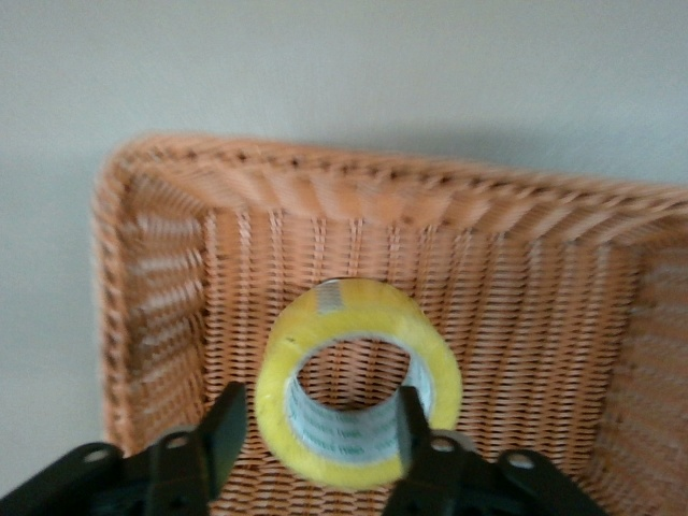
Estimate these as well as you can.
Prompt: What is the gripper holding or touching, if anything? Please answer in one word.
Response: Tape

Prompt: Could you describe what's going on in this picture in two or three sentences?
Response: A brown woven basket sits on a plain, pale surface, and a roll of yellowish tape is inside it. Two black gripper fingers reach in from the bottom of the view, one on either side of the roll's lower part. The image is a little blurry.

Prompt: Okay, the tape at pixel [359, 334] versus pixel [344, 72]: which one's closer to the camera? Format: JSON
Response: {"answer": "tape at pixel [359, 334]"}

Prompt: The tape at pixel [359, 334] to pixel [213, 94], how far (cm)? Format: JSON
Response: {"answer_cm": 16.8}

